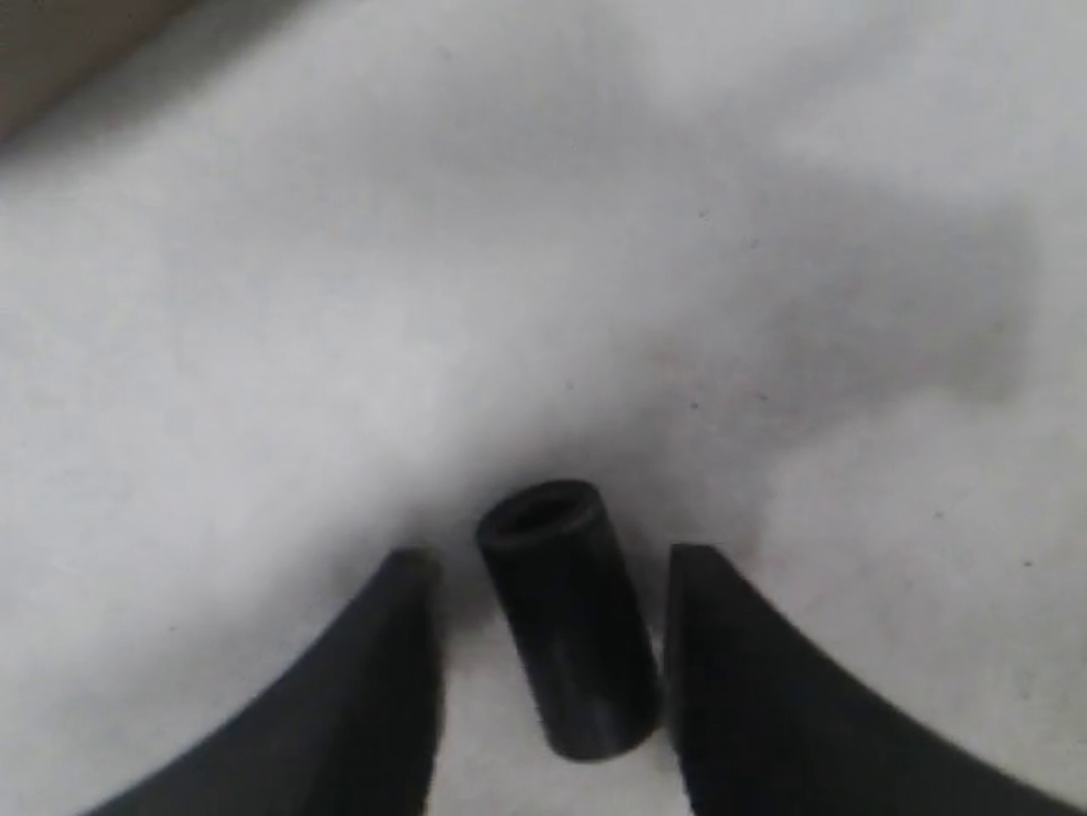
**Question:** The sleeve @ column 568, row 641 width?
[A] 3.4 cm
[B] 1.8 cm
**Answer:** B

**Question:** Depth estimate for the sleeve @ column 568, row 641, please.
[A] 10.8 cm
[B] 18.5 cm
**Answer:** A

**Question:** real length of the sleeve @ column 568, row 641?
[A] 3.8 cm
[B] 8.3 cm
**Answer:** A

